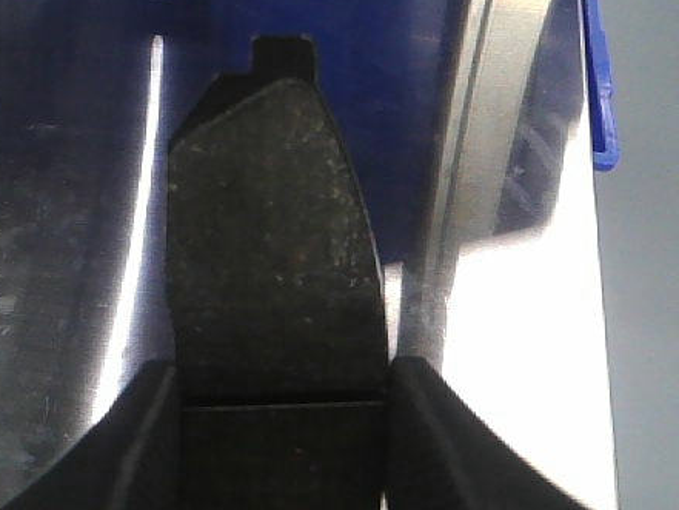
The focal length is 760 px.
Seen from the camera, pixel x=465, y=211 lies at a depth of 39.8cm.
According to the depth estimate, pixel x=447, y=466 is 8.9cm from the camera.
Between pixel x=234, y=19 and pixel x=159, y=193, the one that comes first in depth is pixel x=159, y=193.
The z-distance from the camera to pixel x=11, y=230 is 37.6cm.
